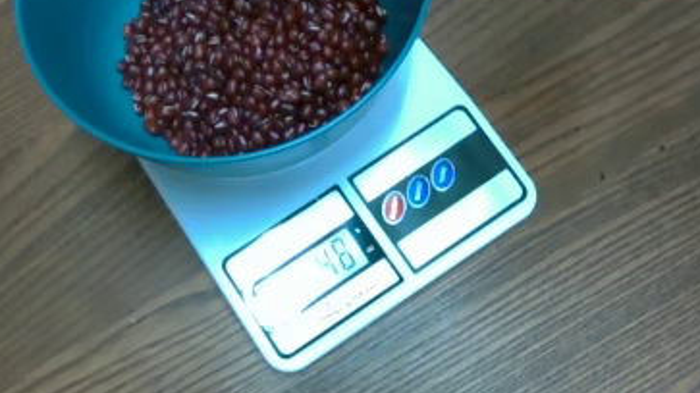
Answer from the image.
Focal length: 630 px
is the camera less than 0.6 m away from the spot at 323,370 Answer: Yep.
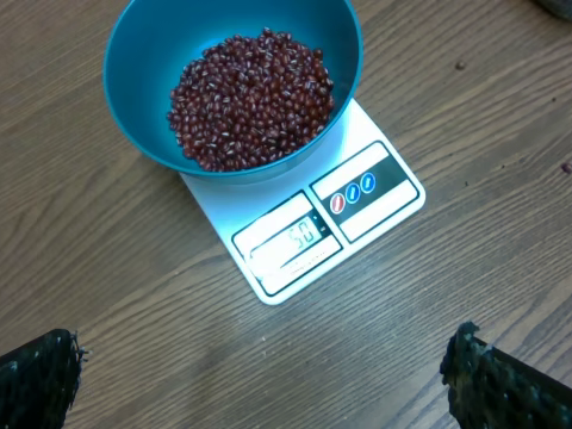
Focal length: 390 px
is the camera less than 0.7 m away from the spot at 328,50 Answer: Yep.
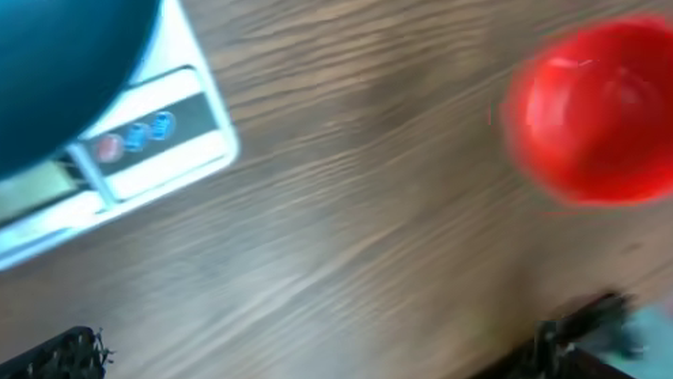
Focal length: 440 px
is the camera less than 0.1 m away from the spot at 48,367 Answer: Yep.
